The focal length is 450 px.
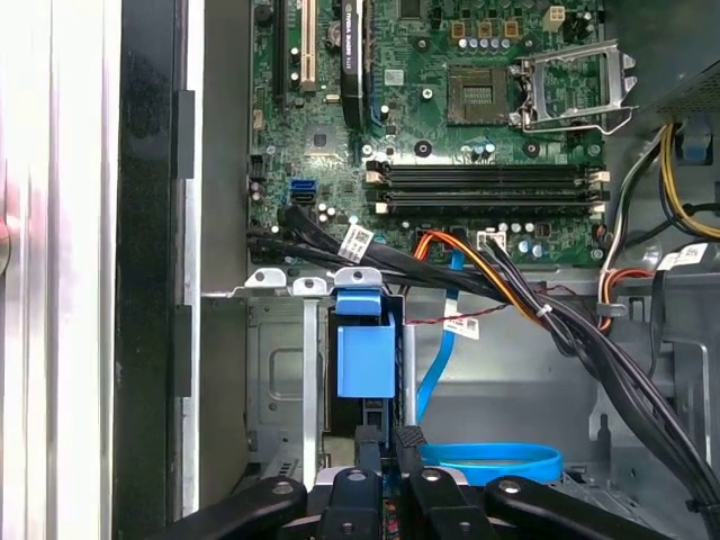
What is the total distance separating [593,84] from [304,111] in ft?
0.66

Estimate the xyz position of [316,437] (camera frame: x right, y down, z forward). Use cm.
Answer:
(-1.5, 6.1, 16.6)

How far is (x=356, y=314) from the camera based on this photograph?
16.7 cm

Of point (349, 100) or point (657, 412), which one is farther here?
point (349, 100)

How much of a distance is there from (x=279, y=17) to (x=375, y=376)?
0.27 m

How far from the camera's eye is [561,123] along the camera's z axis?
304 millimetres

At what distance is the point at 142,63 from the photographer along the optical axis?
5.97 inches

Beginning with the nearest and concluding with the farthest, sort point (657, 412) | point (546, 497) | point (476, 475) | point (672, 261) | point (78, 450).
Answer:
1. point (546, 497)
2. point (476, 475)
3. point (657, 412)
4. point (672, 261)
5. point (78, 450)

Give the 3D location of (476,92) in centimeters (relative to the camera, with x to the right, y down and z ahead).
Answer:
(8.3, -12.7, 31.0)

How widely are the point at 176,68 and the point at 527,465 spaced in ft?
0.64

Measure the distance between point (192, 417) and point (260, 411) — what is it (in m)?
0.17

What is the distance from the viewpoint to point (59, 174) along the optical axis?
0.33 meters

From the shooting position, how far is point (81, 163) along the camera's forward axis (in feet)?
1.09

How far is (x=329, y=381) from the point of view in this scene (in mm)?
169

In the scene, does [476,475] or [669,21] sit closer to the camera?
[476,475]

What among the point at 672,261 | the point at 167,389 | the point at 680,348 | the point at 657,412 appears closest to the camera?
the point at 167,389

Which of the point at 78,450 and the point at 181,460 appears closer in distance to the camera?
the point at 181,460

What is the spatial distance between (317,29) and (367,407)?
26.4cm

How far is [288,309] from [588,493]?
22.6cm

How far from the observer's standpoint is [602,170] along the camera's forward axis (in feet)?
0.95

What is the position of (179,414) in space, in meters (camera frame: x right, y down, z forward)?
(-0.061, 0.048, 0.153)

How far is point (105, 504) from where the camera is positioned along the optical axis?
1.058 feet

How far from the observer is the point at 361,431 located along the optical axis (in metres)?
0.16
